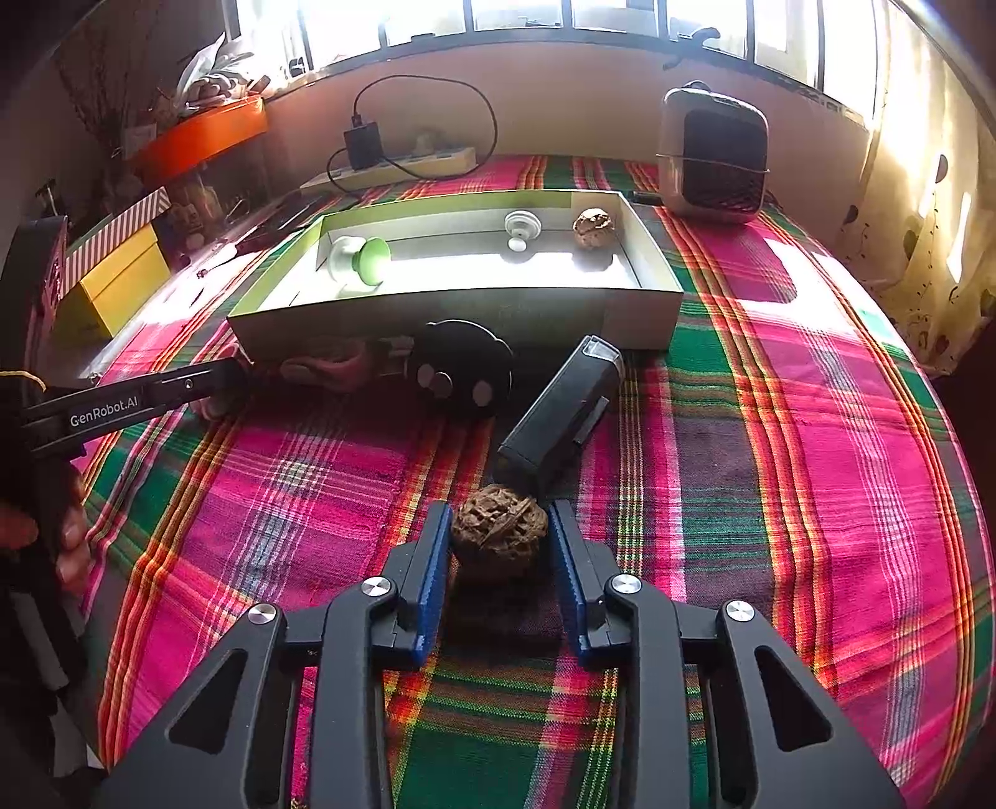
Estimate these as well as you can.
check: width of the black case < 9 millimeters? True or false?
False.
Tell me which of the heater and the black case is more distant from the lens.
The heater is more distant.
please estimate depth for the walnut
Looks like 103 millimeters.
